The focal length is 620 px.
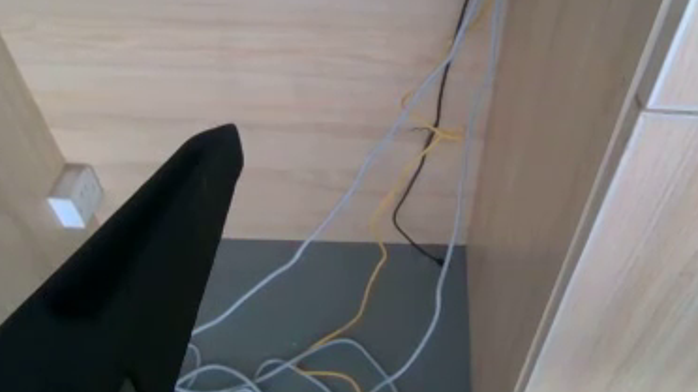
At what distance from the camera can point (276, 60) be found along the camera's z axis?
3.165 feet

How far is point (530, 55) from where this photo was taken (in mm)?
666

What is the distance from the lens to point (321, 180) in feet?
3.777

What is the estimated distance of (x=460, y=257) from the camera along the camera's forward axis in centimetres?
122.0

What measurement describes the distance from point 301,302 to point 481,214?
0.385 metres

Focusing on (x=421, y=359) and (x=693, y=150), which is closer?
(x=693, y=150)

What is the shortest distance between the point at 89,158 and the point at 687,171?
3.406ft

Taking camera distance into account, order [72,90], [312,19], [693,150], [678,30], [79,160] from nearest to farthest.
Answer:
[678,30], [693,150], [312,19], [72,90], [79,160]

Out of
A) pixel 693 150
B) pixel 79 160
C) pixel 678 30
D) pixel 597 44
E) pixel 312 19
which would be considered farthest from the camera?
pixel 79 160

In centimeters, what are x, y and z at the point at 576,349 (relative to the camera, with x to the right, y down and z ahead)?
(21.4, 14.6, 57.0)

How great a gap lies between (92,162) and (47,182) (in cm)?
8.3

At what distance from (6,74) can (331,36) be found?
48.7 cm

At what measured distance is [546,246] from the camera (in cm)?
57.1

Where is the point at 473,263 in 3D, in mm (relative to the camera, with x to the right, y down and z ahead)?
(224, 122, 1098)

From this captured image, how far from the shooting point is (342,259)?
4.064 feet

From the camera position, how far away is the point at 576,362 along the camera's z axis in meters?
0.589

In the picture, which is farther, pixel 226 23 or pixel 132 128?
pixel 132 128

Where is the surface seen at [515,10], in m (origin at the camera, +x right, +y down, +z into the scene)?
(0.210, -0.233, 0.760)

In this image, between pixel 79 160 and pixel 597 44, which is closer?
pixel 597 44

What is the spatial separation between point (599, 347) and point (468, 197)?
584mm

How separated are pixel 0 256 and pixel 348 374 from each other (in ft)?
1.861

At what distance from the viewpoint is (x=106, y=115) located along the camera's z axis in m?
1.089

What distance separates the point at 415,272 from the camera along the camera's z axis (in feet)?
3.965
